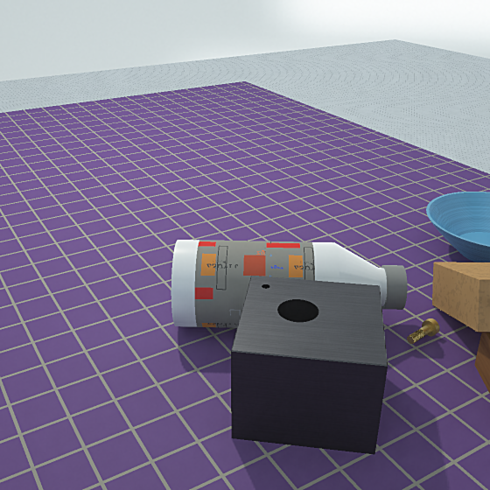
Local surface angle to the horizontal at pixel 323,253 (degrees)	12 degrees
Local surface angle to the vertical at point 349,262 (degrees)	56 degrees
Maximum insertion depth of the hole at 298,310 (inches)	0.4 inches
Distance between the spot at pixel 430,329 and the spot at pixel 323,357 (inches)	5.5 inches
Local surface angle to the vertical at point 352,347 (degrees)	90 degrees
